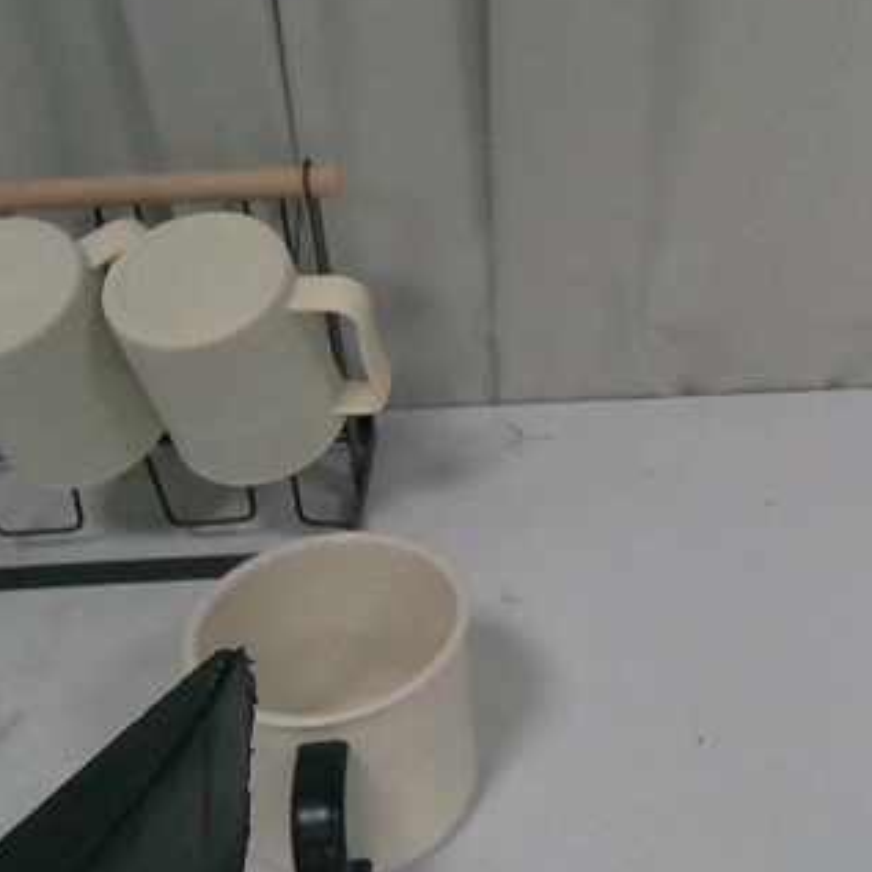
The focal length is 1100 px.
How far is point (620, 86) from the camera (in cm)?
52.2
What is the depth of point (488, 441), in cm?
61.4
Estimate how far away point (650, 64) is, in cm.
51.8
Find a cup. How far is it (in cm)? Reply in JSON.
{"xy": [350, 623], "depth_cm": 41.9}
